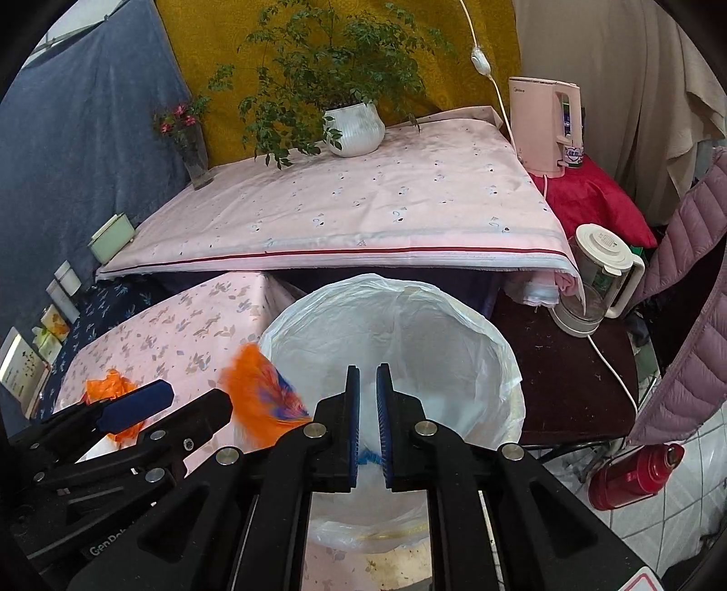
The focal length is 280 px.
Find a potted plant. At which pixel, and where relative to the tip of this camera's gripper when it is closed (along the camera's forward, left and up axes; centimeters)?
(355, 129), offset (45.6, 2.6, 46.1)

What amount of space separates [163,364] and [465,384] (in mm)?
411

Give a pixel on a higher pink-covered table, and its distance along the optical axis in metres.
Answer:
(363, 213), 0.400 metres

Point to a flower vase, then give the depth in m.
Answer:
(193, 154), 0.905 m

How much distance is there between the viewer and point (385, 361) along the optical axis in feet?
1.233

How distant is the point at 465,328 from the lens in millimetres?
266

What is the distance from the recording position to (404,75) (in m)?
0.446

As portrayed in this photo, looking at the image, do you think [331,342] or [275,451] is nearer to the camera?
[275,451]

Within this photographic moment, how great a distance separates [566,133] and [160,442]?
0.783m

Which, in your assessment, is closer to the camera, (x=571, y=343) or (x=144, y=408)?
(x=144, y=408)

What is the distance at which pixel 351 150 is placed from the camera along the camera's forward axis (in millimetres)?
628

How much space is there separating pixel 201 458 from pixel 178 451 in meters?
0.190

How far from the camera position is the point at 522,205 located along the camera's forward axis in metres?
0.336

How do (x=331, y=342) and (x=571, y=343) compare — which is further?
(x=571, y=343)

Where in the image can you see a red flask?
(636,473)

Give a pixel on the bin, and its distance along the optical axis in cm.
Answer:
(454, 313), 26.6 cm

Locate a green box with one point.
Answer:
(111, 239)

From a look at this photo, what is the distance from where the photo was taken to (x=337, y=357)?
1.161 ft

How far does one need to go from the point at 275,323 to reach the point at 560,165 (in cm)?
69.4

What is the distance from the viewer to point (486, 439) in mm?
194

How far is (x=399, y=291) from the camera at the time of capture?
296 millimetres

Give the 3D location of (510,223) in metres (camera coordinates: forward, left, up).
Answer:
(0.302, -0.177, 0.100)

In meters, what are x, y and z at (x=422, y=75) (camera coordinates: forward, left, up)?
(0.606, -0.168, 0.673)
